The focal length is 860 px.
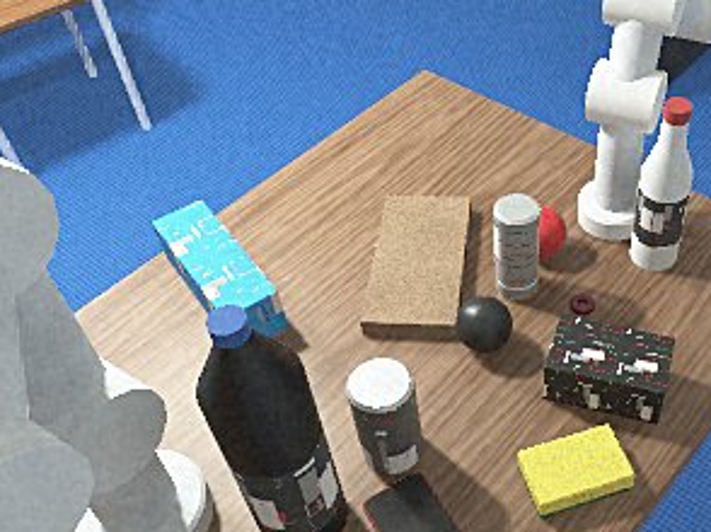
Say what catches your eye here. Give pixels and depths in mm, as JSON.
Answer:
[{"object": "box", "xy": [608, 368], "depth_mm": 878}, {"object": "can", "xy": [385, 414], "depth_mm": 817}]

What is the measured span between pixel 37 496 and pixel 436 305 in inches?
22.11

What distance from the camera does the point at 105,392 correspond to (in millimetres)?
723

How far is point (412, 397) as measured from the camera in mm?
830

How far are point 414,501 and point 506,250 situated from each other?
30.7 cm

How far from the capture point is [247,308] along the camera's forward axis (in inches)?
39.69

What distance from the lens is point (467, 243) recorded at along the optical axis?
1122mm

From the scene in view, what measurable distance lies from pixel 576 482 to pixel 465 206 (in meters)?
0.437

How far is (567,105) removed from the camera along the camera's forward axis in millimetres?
2620

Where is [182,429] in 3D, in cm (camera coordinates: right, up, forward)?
(-18.7, -18.1, 98.3)

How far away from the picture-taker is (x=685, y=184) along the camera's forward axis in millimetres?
947

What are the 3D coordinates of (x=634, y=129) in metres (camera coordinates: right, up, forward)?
(0.326, 0.162, 0.973)

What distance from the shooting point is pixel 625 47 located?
937 mm

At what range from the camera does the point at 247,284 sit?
40.61 inches
